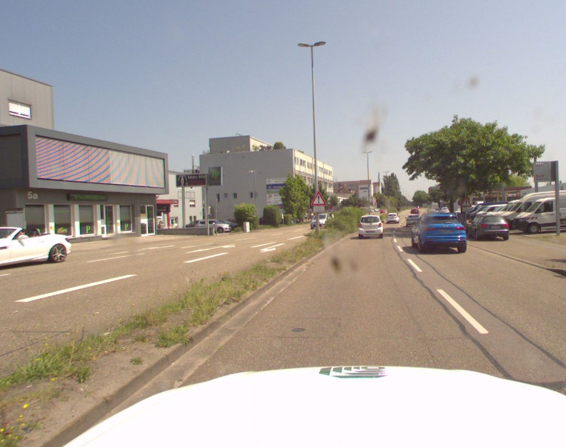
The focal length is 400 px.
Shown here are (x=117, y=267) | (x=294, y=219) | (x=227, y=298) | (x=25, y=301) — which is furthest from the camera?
(x=294, y=219)

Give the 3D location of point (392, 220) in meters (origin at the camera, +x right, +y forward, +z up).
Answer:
(15.27, 53.65, 0.33)

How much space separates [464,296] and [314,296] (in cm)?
282

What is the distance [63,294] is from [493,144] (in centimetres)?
2441

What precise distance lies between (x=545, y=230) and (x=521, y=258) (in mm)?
17678

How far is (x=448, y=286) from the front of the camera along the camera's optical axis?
320 inches

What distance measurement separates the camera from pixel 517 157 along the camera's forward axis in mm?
24259

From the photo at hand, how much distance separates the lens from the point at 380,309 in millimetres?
6498

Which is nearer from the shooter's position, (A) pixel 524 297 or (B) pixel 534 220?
(A) pixel 524 297

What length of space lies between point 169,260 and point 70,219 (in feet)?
65.6

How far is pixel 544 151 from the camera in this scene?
79.5 feet

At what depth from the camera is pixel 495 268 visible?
1053cm

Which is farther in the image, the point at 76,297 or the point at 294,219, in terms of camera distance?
the point at 294,219

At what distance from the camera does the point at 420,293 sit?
7.51 metres

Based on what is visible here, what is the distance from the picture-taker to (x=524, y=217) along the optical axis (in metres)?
24.6

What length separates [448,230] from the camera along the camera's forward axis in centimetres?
1431

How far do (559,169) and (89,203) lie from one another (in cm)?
3214

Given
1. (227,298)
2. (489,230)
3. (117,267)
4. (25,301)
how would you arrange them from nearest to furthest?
(227,298) < (25,301) < (117,267) < (489,230)

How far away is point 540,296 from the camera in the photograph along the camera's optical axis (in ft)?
22.1

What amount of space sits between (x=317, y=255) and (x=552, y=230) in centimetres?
1995

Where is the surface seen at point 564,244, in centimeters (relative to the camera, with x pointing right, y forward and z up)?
(1374, 1768, -100)

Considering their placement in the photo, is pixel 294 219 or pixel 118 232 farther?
pixel 294 219

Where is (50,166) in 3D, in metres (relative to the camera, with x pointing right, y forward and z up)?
(-14.34, 28.26, 3.62)
